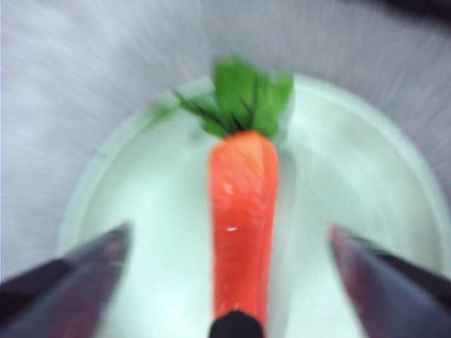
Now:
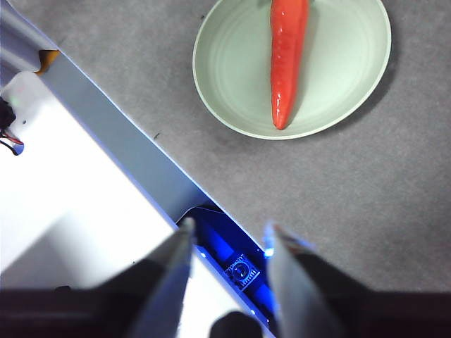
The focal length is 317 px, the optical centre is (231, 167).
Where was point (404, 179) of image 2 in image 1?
out of view
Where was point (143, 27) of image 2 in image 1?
[3, 164]
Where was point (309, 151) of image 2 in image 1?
out of view
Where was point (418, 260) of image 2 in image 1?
out of view
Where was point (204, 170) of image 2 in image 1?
out of view
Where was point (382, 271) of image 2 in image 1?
out of view
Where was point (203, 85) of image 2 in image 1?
hidden
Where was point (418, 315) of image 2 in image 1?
on the gripper
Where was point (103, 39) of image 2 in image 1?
out of view
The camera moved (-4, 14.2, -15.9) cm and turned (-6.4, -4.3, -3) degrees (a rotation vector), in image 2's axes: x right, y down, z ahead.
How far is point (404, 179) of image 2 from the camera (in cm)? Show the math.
In image 1: out of view, so can't triangulate
Estimated depth ≈ 28.5 cm
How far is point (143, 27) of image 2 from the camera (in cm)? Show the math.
In image 1: (3, 164)
Lens distortion: small
With the camera's turn undone = (3, 164) rotated by (6.4, 4.3, 3) degrees = (37, 119)
Parallax in x = 37 − 143 = -106 px
Pixels from centre = 37 − 231 = -194 px
Depth = (focal length × move right − pixels from centre × move ahead) ÷ parallax = (317 × (-4) − (-194) × (-15.9)) ÷ (-106) = (-1268 − 3084.6) ÷ (-106) = -4352.6 ÷ (-106) = 41.1 cm
